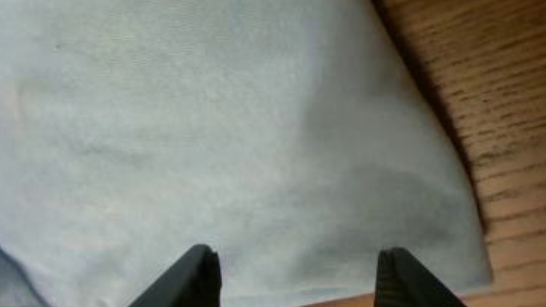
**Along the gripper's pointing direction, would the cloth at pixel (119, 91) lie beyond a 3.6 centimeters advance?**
Yes

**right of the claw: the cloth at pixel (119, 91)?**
No

